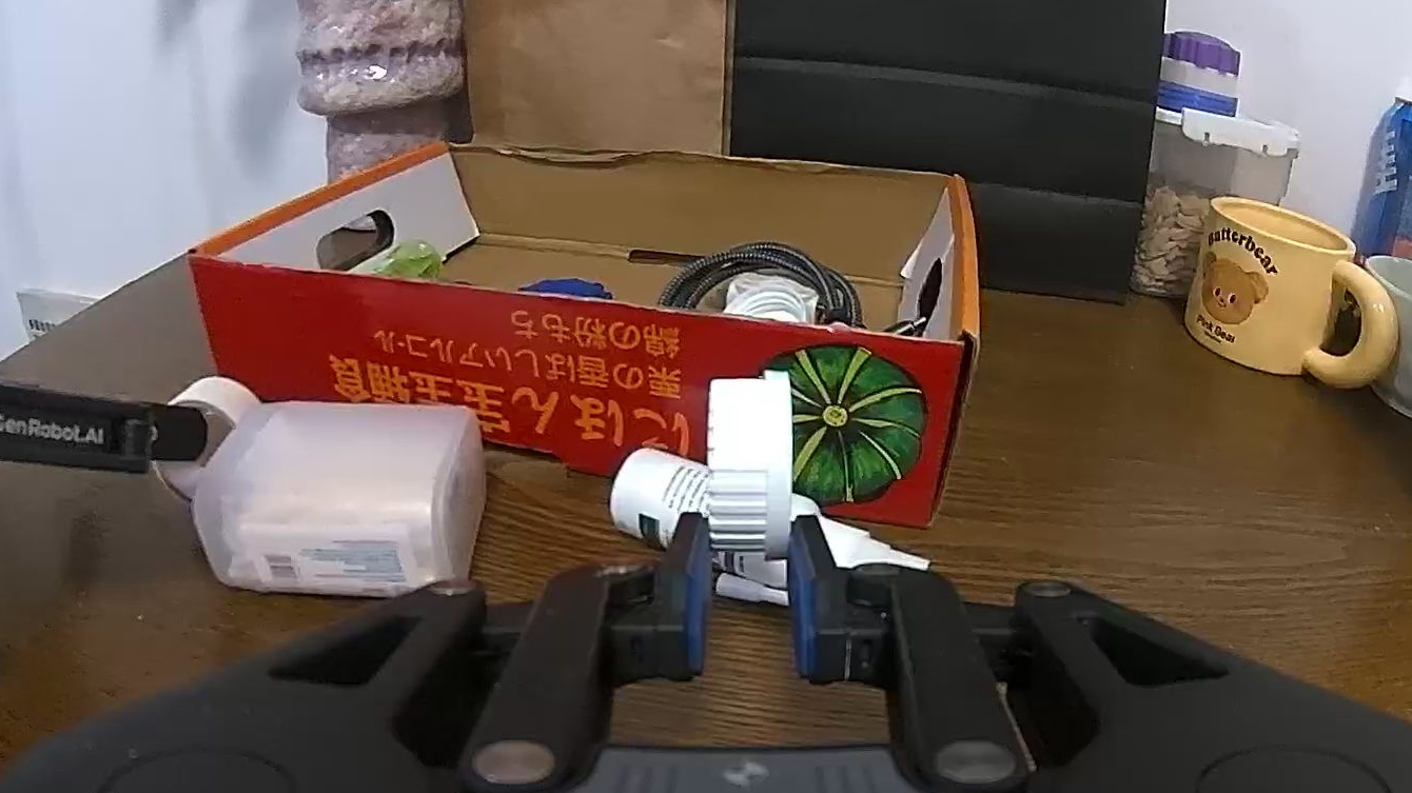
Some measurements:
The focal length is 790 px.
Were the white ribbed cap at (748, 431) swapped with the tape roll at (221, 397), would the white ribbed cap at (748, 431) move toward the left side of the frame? Yes
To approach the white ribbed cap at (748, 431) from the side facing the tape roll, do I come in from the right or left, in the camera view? Left
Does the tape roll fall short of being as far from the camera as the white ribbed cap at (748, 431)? No
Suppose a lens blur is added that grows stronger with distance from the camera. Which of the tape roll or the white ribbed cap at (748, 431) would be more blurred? The tape roll
